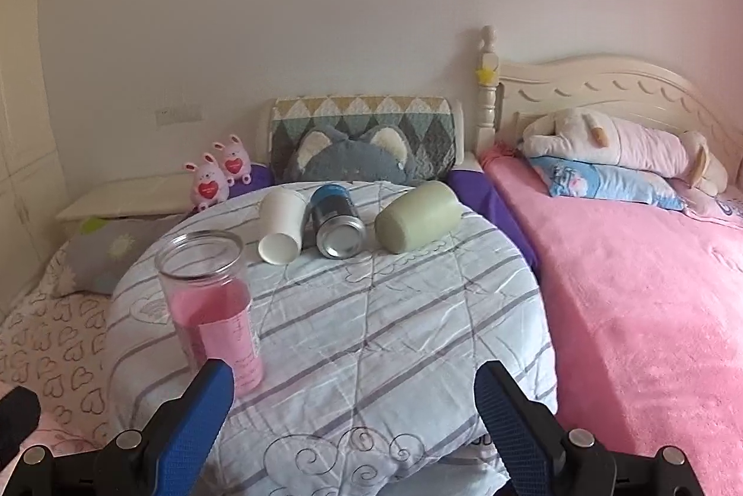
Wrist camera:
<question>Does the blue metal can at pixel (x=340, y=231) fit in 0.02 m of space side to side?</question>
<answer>nope</answer>
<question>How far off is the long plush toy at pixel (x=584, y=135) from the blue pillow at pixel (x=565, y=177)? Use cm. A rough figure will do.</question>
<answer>22 cm</answer>
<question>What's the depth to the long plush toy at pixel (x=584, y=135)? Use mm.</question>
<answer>1033 mm</answer>
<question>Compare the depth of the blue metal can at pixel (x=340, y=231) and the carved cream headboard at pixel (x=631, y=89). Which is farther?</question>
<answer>the carved cream headboard</answer>
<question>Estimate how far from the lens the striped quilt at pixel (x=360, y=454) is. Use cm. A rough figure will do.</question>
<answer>26 cm</answer>
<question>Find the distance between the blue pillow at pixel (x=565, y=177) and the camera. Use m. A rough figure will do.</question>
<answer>1.01 m</answer>
